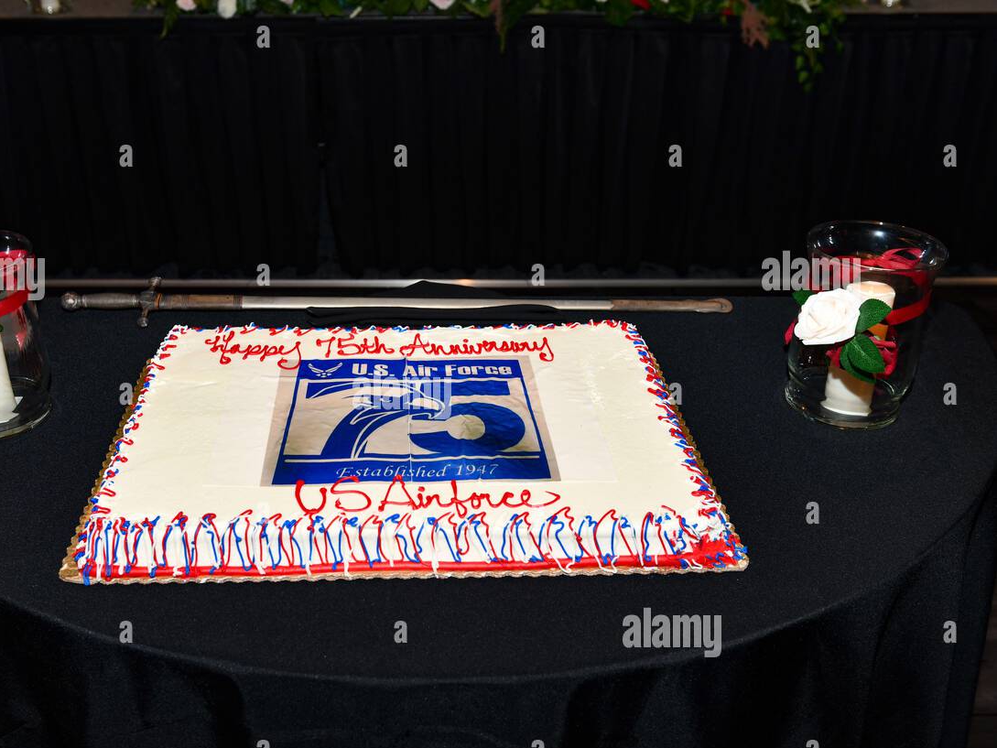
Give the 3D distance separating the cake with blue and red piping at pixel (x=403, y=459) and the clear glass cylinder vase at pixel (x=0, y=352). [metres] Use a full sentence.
The actual distance between the cake with blue and red piping at pixel (x=403, y=459) and the clear glass cylinder vase at pixel (x=0, y=352) is close to 0.45m.

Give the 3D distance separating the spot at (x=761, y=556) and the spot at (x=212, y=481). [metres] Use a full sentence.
The actual distance between the spot at (x=761, y=556) and the spot at (x=212, y=481) is close to 0.54m.

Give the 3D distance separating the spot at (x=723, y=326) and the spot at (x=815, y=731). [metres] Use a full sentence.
The actual distance between the spot at (x=723, y=326) and the spot at (x=815, y=731) is close to 0.57m.

